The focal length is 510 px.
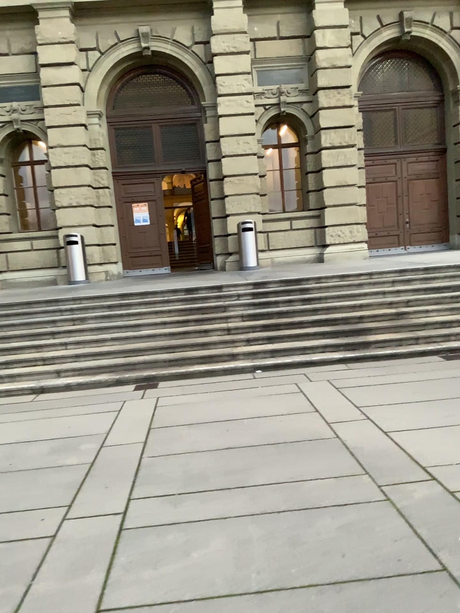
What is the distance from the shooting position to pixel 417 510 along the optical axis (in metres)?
3.05

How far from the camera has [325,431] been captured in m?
4.47

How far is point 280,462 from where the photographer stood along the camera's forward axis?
390 cm

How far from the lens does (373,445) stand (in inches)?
161

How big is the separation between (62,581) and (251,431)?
89.0 inches

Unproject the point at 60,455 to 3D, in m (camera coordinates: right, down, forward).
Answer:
(-1.45, 1.33, 4.36)

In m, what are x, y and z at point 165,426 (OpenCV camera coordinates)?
(-0.61, 1.22, 4.89)

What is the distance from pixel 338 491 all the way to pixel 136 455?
174 cm

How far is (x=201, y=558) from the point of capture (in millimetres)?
2730

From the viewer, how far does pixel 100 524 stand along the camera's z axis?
317cm

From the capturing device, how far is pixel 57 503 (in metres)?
3.51

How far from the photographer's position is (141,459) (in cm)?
414

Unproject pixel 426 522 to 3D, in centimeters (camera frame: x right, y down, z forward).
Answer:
(113, 127, 291)

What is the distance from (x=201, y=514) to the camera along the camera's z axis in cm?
319

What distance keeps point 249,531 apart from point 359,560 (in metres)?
0.65
